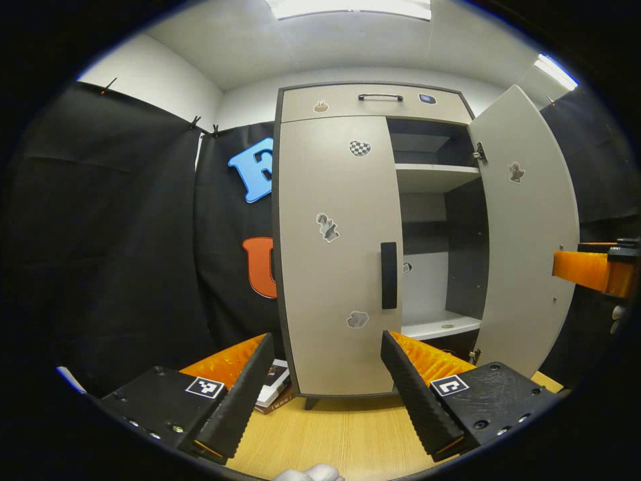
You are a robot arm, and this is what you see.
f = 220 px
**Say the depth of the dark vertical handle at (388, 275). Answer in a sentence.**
The dark vertical handle at (388, 275) is at a depth of 372 mm.

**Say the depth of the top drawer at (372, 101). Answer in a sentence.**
The top drawer at (372, 101) is at a depth of 411 mm.

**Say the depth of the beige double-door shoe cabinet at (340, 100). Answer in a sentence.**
The beige double-door shoe cabinet at (340, 100) is at a depth of 422 mm.

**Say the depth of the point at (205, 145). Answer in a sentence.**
The point at (205, 145) is at a depth of 920 mm.

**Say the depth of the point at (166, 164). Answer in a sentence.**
The point at (166, 164) is at a depth of 686 mm.

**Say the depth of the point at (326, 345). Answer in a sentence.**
The point at (326, 345) is at a depth of 426 mm.

